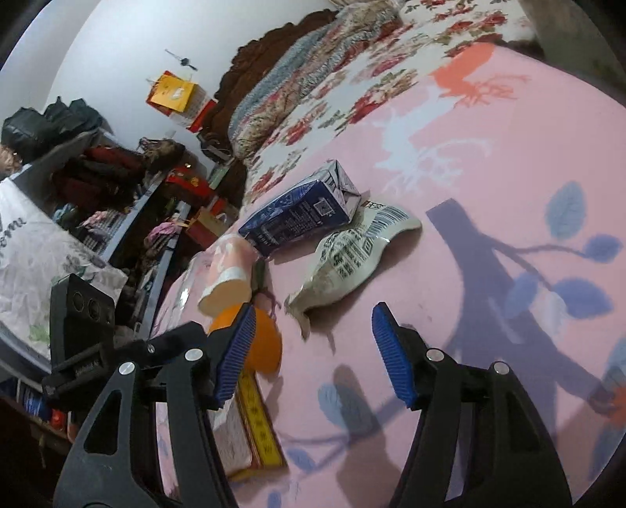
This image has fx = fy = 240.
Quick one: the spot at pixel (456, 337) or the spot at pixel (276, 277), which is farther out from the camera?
The spot at pixel (276, 277).
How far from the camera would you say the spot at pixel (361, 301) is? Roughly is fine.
157 mm.
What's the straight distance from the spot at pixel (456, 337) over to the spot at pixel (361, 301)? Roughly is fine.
70 mm.
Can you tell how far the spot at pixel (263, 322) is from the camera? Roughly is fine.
194 mm.
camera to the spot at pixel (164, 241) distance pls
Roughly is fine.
1448 mm.
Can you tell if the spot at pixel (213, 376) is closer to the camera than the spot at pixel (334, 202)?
Yep.
